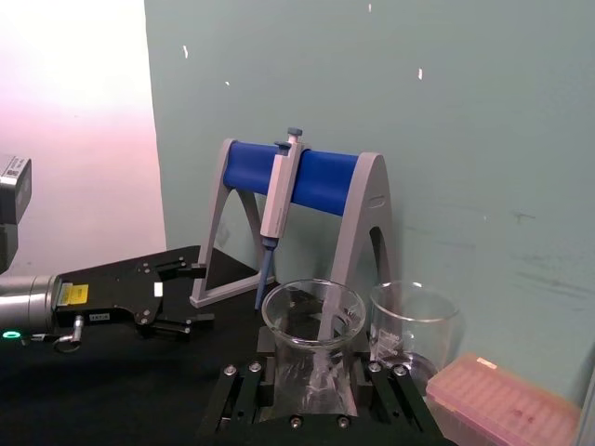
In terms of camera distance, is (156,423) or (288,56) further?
(288,56)

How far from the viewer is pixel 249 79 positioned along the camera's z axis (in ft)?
2.213

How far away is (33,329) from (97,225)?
75.9 centimetres

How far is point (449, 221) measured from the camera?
426mm

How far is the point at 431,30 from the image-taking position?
15.79 inches

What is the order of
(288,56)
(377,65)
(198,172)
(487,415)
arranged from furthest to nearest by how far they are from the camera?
(198,172) > (288,56) > (377,65) > (487,415)

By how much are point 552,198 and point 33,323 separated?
1.637ft

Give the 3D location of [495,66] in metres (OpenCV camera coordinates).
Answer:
(0.198, -0.155, 0.359)

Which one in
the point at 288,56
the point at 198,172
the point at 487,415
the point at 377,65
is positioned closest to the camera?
the point at 487,415

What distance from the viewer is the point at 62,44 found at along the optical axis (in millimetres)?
875

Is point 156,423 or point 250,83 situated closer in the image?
point 156,423

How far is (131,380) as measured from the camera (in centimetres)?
43.6

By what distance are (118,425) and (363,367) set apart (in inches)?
13.65

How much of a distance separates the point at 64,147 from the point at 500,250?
1001mm

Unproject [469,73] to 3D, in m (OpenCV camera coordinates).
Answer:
(0.182, -0.156, 0.380)

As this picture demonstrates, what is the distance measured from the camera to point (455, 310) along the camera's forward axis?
0.382m

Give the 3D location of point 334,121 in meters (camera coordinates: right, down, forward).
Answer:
(0.057, -0.149, 0.535)

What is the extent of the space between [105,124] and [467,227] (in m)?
0.938

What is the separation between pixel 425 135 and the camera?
42.9 cm

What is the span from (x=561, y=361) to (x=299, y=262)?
0.397 meters

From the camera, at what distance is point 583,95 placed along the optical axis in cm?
31.2

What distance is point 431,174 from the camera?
432mm

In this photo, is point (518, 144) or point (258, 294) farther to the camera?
point (258, 294)
